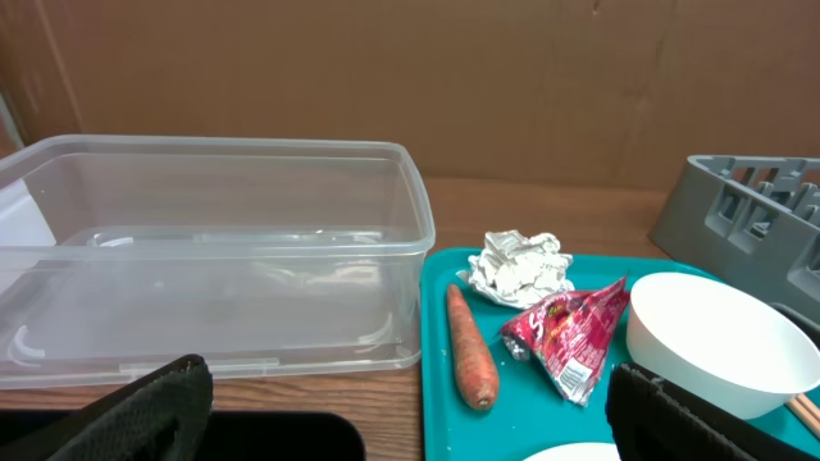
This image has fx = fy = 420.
**Depth reading at the white bowl at pixel column 710, row 338, in cm? Return JSON.**
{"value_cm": 29.1}

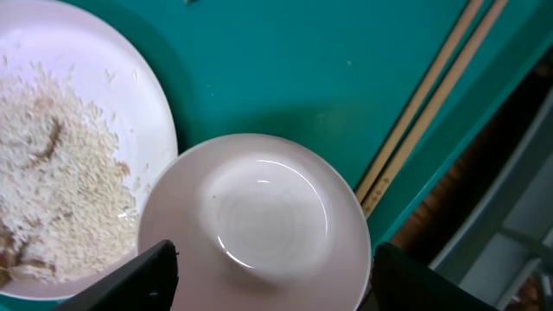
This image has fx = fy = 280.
**Depth reading at the white plate at pixel column 54, row 35, in cm? Return JSON.**
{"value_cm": 17.4}

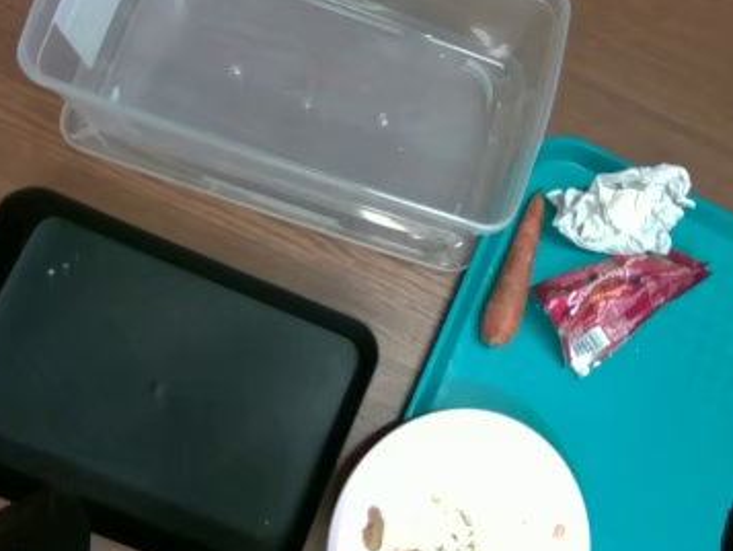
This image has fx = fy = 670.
**Depth reading at the white plate at pixel column 460, row 457, in cm? Return JSON.**
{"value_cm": 47.8}

